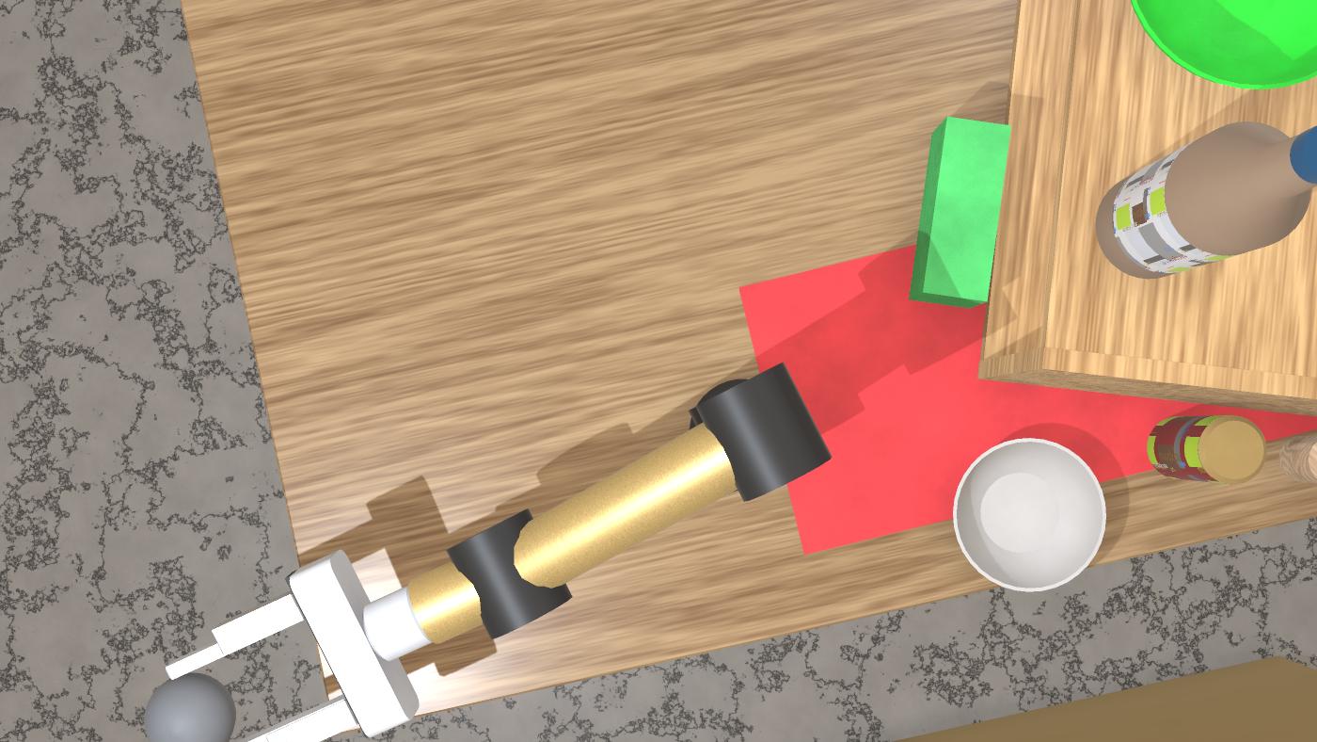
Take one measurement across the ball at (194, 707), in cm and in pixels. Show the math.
True size ≈ 6.3 cm
Opposite edges: (147, 707), (234, 707)
Size in the image = 234 - 147 = 87 px
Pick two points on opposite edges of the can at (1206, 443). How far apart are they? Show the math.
True size ≈ 5.0 cm
Opposite edges: (1206, 416), (1206, 481)
Size in the image = 481 - 416 = 65 px
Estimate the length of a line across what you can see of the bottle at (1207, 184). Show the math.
True size ≈ 7.4 cm
Opposite edges: (1194, 141), (1229, 257)
Size in the image = √((1229 - 1194)² + (257 - 141)²) = 121 px
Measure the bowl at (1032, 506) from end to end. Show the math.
True size ≈ 12.7 cm
Opposite edges: (995, 583), (1063, 446)
Size in the image = √((1063 - 995)² + (583 - 446)²) = 153 px
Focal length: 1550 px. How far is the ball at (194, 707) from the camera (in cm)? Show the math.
Depth = focal length · true size / size in the image = 1550 · 6.3 / 87 = 112.2 cm
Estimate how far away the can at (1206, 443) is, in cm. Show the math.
Depth = focal length · true size / size in the image = 1550 · 5.0 / 65 = 119.2 cm
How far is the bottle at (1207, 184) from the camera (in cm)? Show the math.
Depth = focal length · true size / size in the image = 1550 · 7.4 / 121 = 94.8 cm
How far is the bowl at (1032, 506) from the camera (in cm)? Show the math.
Depth = focal length · true size / size in the image = 1550 · 12.7 / 153 = 128.7 cm
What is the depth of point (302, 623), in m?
2.23
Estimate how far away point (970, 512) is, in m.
1.31
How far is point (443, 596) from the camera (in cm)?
112.1
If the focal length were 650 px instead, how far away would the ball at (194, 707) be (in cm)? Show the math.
Depth = focal length · true size / size in the image = 650 · 6.3 / 87 = 47.1 cm
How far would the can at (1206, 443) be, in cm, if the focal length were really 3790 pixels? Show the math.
Depth = focal length · true size / size in the image = 3790 · 5.0 / 65 = 291.5 cm
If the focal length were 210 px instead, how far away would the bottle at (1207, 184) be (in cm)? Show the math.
Depth = focal length · true size / size in the image = 210 · 7.4 / 121 = 12.8 cm
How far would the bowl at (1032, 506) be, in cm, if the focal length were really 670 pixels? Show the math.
Depth = focal length · true size / size in the image = 670 · 12.7 / 153 = 55.6 cm
